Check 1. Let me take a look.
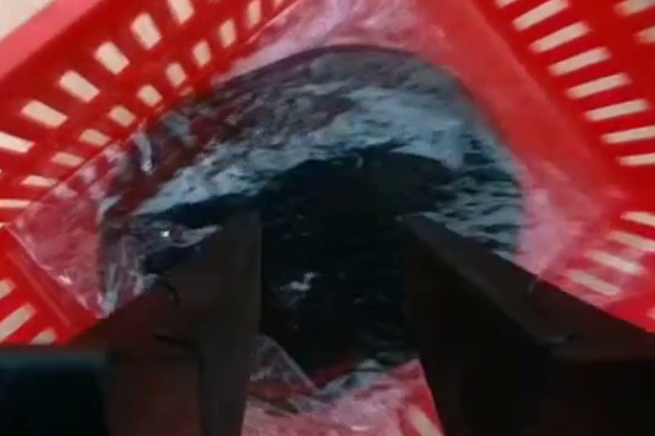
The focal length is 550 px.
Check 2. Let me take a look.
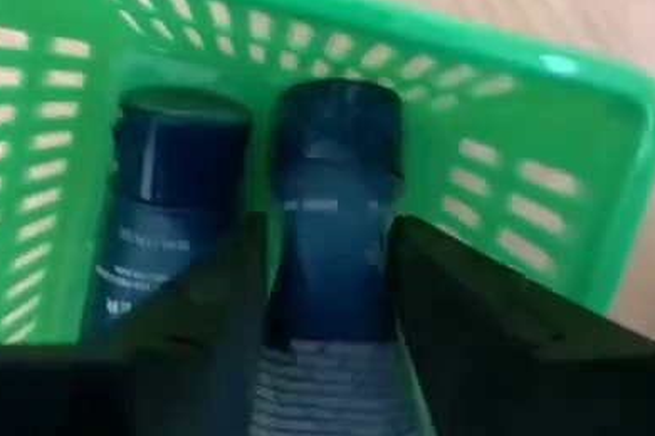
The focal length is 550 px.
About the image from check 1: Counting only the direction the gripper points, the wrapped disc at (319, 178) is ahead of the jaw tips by 1.9 cm.
